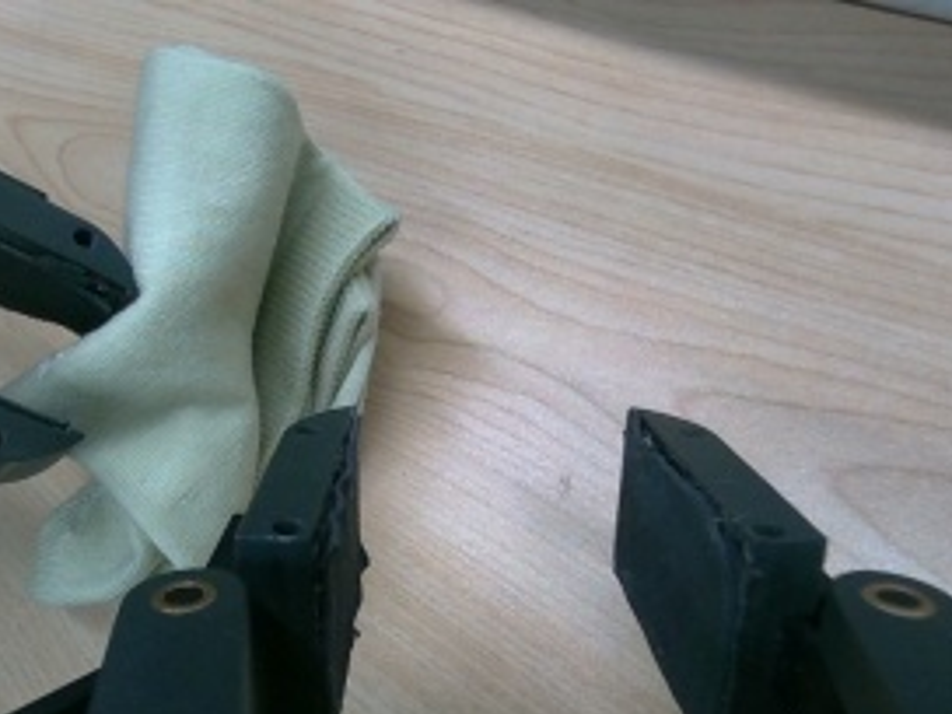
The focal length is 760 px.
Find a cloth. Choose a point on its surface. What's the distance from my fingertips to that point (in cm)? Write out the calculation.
Where the fingertips would meet: pixel (485, 464), depth ≈ 11.2 cm
Cloth: pixel (239, 348), depth ≈ 13.4 cm
Forward = object depth − fingertip depth = 13.4 − 11.2 = 2.2 cm
Right of the fingertips ≈ -4.1 cm
Down from the fingertips ≈ -1.9 cm
Total distance = √(forward² + right² + down²) = √(2.2² + (-4.1)² + (-1.9)²) = 5.0 cm
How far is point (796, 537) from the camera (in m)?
0.07
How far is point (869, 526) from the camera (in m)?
0.12
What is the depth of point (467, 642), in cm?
13.8
